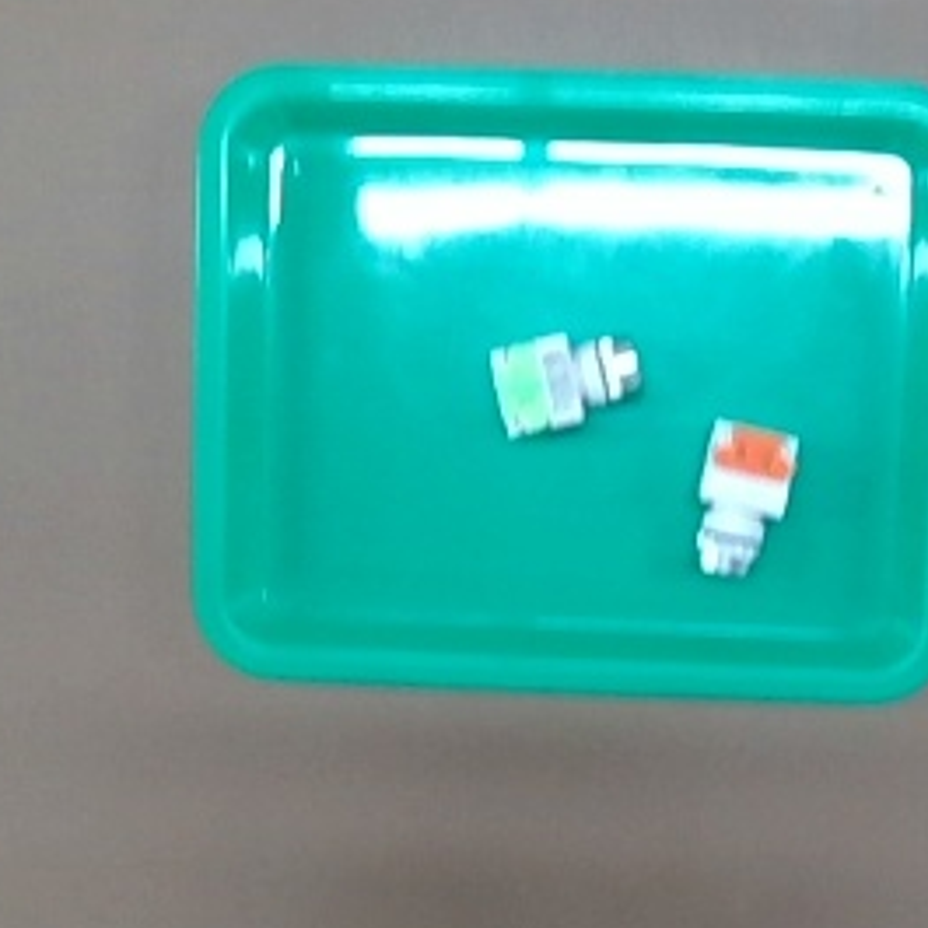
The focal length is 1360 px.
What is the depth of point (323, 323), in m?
0.60
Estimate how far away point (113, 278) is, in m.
0.61
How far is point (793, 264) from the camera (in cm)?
59.8
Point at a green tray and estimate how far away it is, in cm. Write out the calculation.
Location: (768, 232)
Edge pixels: (573, 692), (593, 76)
Span in the image = sqrt((593 - 573)**2 + (692 - 76)**2) = 616 px
Physical span ~ 26.0 cm
Distance = focal length * physical span / span in the image = 1360 * 26.0 / 616 = 57.4 cm
